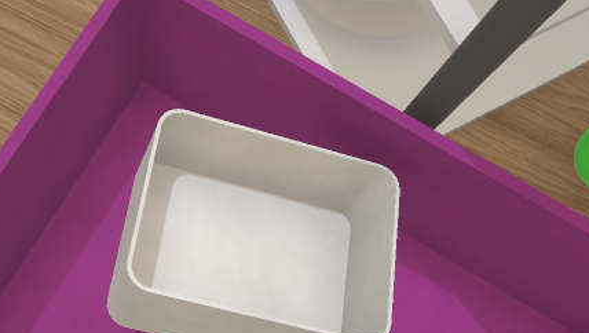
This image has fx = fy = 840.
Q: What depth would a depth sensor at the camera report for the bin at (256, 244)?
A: 53 centimetres.
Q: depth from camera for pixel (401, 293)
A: 62 centimetres.
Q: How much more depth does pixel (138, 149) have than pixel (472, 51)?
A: 21 centimetres.
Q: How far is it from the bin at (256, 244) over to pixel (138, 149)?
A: 14 centimetres.
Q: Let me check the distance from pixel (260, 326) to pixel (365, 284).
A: 8 centimetres.
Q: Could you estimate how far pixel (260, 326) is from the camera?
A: 45 centimetres.
